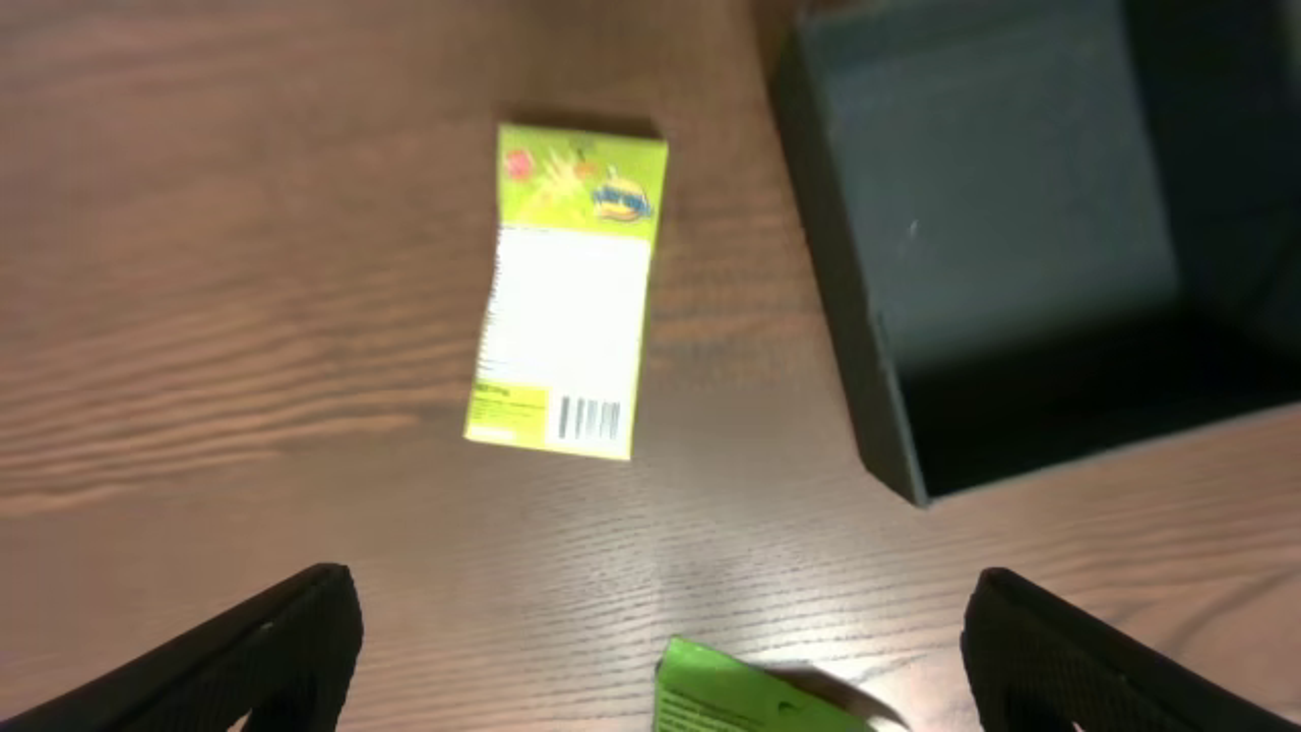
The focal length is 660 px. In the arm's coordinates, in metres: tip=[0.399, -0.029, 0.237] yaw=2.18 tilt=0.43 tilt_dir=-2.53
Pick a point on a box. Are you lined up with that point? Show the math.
Box: pixel (1045, 145)
Where the gripper would land: (652, 421)
Error right in the picture ≈ 0.196 m
Error up in the picture ≈ 0.141 m
Picture right, in the arm's axes = (cos(yaw), sin(yaw)) = (cos(2.18), sin(2.18)) = (-0.572, 0.820)
Picture up, in the arm's axes = (-sin(yaw), cos(yaw)) = (-0.820, -0.572)
Move = error right × picture right + error up × picture up = 0.196 × (-0.572, 0.820) + 0.141 × (-0.820, -0.572) = (-0.228, 0.080) m
New position = tip + move = (0.399, -0.029) + (-0.228, 0.080) = (0.171, 0.051) m
Distance to move = √((-0.228)² + 0.080²) = 0.242 m
Lined up (within 0.02 m)? 0.242 ≥ 0.02, so no
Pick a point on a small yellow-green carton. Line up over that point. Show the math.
Small yellow-green carton: pixel (580, 179)
Where the gripper would land: (652, 421)
Error right in the picture ≈ -0.035 m
Error up in the picture ≈ 0.114 m
Picture right, in the arm's axes = (cos(yaw), sin(yaw)) = (cos(2.18), sin(2.18)) = (-0.572, 0.820)
Picture up, in the arm's axes = (-sin(yaw), cos(yaw)) = (-0.820, -0.572)
Move = error right × picture right + error up × picture up = -0.035 × (-0.572, 0.820) + 0.114 × (-0.820, -0.572) = (-0.073, -0.094) m
New position = tip + move = (0.399, -0.029) + (-0.073, -0.094) = (0.326, -0.123) m
Distance to move = √((-0.073)² + (-0.094)²) = 0.119 m
Lined up before moving (within 0.02 m)? 0.119 ≥ 0.02, so no
